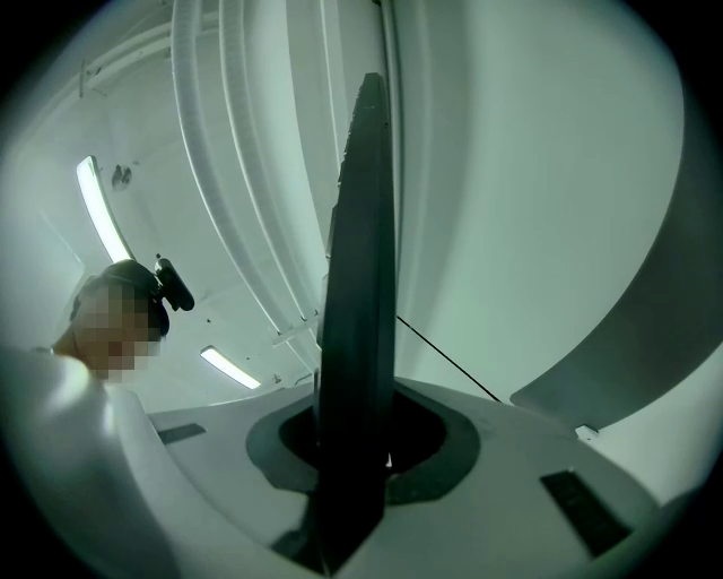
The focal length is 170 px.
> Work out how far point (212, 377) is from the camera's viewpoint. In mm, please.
1872 mm.
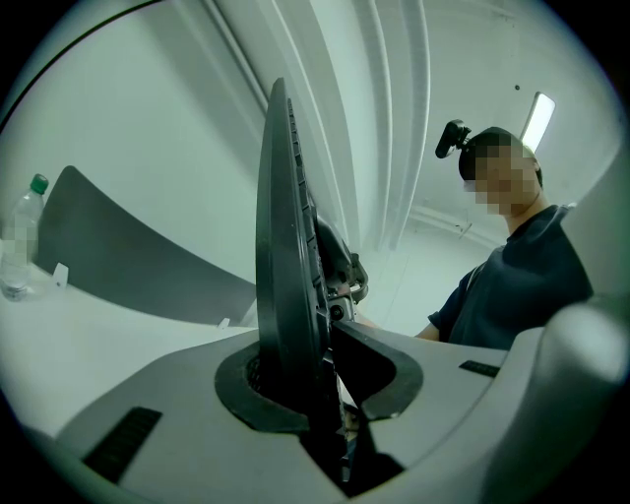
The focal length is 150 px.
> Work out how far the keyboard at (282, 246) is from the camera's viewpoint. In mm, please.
88 mm.
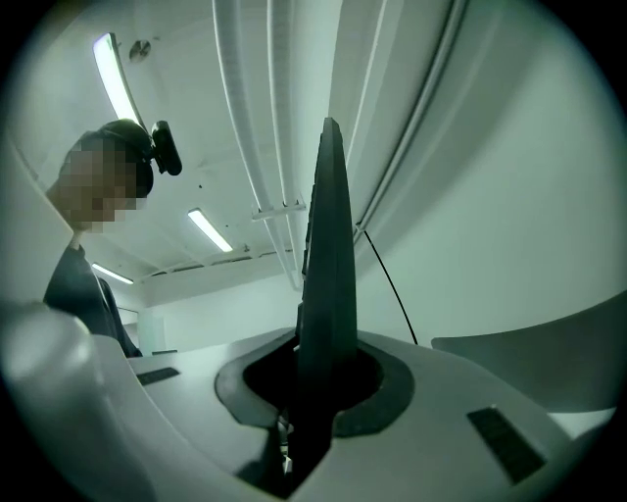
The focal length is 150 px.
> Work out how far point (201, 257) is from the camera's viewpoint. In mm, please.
2742 mm.
